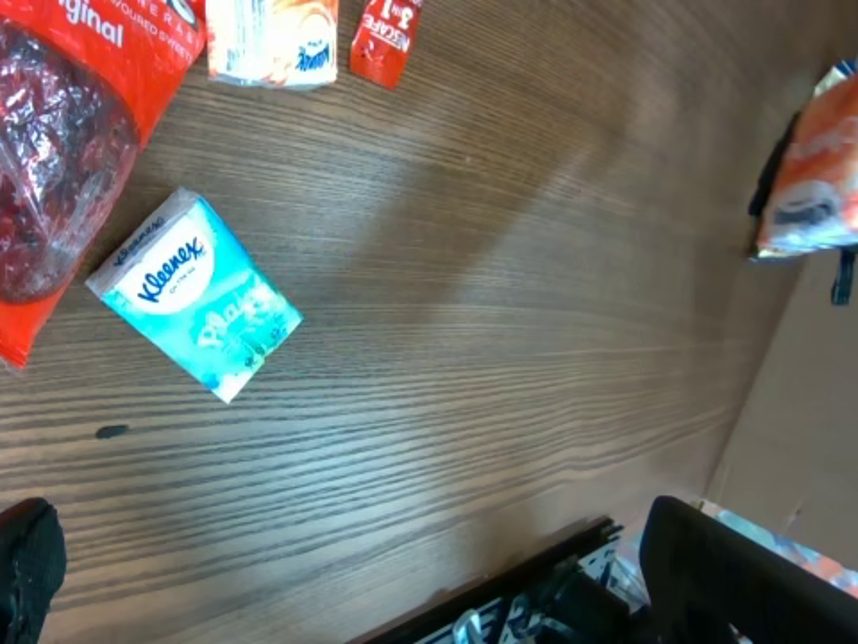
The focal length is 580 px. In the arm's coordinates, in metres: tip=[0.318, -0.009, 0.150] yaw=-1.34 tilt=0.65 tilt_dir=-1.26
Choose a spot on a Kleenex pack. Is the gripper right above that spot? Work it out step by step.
Kleenex pack: at (183, 285)
Where the gripper would land: (97, 285)
Error right in the image ≈ 0.027 m
Error up in the image ≈ -0.003 m
Image right, in the arm's axes = (cos(yaw), sin(yaw)) = (cos(-1.34), sin(-1.34)) = (0.229, -0.973)
Image up, in the arm's axes = (-sin(yaw), cos(yaw)) = (0.973, 0.229)
Move = error right * image right + error up * image up = 0.027 * (0.229, -0.973) + (-0.003) * (0.973, 0.229) = (0.003, -0.027) m
Goal = tip + move = (0.318, -0.009) + (0.003, -0.027) = (0.321, -0.036) m
Length of the move = sqrt(0.003^2 + (-0.027)^2) = 0.027 m
Lined up (within 0.02 m)? 0.027 >= 0.02, so no
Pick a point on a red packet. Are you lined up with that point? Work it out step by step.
Red packet: at (374, 34)
Where the gripper would land: (97, 285)
Error right in the image ≈ 0.135 m
Error up in the image ≈ 0.084 m
Image right, in the arm's axes = (cos(yaw), sin(yaw)) = (cos(-1.34), sin(-1.34)) = (0.229, -0.973)
Image up, in the arm's axes = (-sin(yaw), cos(yaw)) = (0.973, 0.229)
Move = error right * image right + error up * image up = 0.135 * (0.229, -0.973) + 0.084 * (0.973, 0.229) = (0.113, -0.112) m
Goal = tip + move = (0.318, -0.009) + (0.113, -0.112) = (0.431, -0.121) m
Length of the move = sqrt(0.113^2 + (-0.112)^2) = 0.159 m
Lined up (within 0.02 m)? 0.159 >= 0.02, so no
